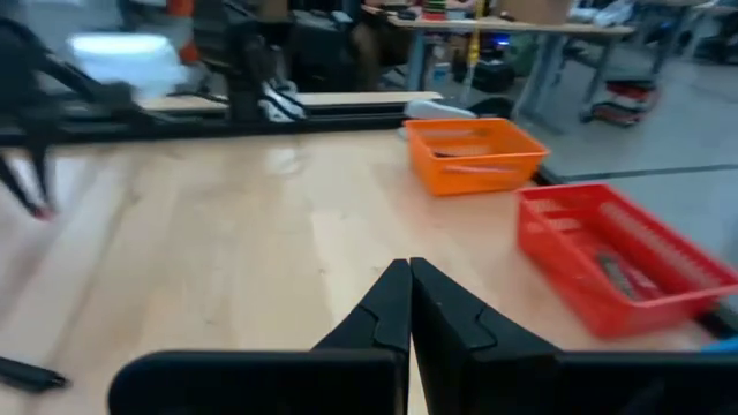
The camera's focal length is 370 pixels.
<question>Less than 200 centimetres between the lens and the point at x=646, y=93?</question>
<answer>no</answer>
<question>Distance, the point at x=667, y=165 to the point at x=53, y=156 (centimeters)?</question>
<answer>320.9</answer>
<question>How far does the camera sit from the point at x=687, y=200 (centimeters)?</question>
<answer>218.2</answer>
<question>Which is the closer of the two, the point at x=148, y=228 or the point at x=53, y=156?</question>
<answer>point at x=148, y=228</answer>
